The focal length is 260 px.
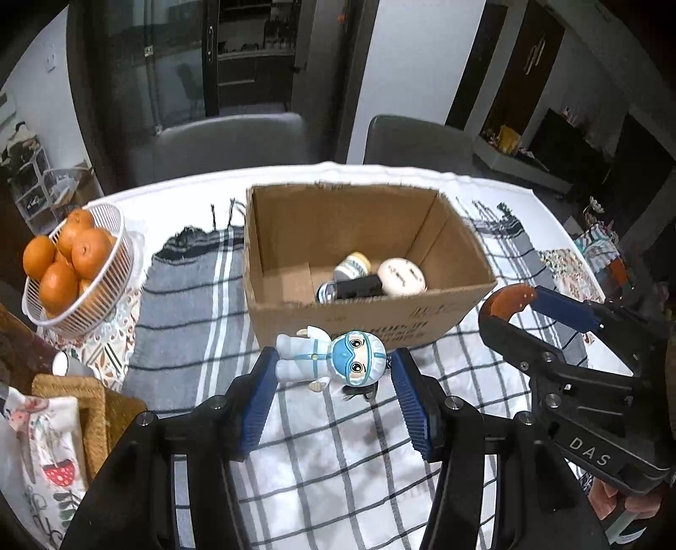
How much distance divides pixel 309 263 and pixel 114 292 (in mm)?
312

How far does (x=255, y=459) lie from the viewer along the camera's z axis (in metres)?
0.234

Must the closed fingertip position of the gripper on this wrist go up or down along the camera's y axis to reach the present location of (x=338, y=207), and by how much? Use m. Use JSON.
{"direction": "up", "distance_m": 0.128}

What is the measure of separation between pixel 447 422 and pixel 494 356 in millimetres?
351

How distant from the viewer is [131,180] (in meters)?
1.173

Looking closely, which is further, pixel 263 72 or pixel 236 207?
pixel 263 72

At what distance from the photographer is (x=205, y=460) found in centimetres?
5.2

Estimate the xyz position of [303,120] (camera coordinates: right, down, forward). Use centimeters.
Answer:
(-7.1, -37.5, 49.5)

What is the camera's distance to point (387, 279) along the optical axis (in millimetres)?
335

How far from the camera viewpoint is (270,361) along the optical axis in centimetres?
11.1

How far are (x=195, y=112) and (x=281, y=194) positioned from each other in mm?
1393

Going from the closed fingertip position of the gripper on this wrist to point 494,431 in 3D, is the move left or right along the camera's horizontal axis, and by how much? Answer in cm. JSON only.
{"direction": "right", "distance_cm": 5.3}

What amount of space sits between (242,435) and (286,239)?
0.276m

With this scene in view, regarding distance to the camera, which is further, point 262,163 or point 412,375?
point 262,163

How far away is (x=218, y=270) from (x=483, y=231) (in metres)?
0.543

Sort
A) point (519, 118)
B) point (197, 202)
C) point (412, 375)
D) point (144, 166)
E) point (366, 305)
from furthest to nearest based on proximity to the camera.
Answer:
point (519, 118)
point (144, 166)
point (197, 202)
point (366, 305)
point (412, 375)

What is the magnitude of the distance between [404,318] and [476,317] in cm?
22.4

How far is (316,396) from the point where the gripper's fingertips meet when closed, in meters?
0.182

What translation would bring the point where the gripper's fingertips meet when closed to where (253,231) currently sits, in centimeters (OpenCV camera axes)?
(-8.3, -9.2, 12.1)

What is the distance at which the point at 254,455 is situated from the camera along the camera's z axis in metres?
0.236

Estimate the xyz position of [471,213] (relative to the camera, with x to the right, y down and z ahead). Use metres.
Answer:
(0.328, -0.178, 0.545)

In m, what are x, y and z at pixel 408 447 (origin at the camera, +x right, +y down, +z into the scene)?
(0.089, 0.192, 0.262)

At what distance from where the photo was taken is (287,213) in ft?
0.936

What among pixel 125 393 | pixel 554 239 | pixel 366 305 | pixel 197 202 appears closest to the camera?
pixel 366 305

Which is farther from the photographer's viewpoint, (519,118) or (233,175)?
(519,118)

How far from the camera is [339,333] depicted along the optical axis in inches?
9.20

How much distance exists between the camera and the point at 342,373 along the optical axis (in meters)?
0.109
